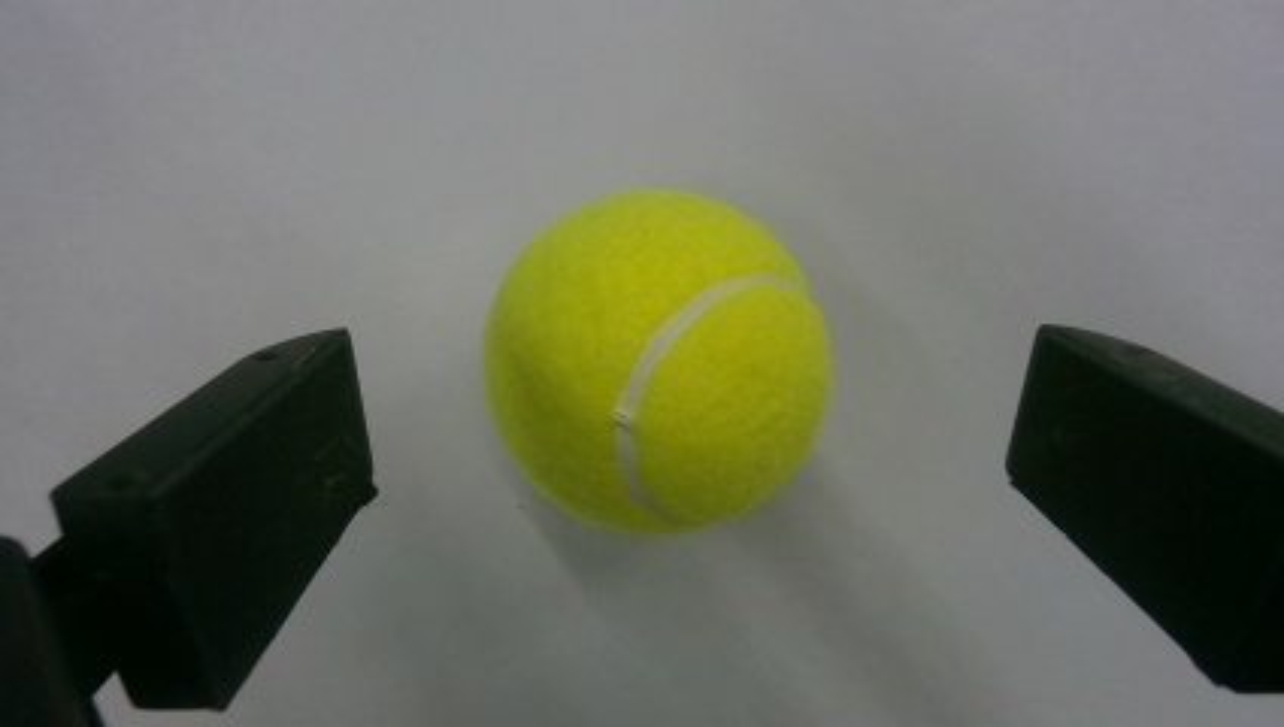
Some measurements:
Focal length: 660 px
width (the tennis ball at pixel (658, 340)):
0.060 m
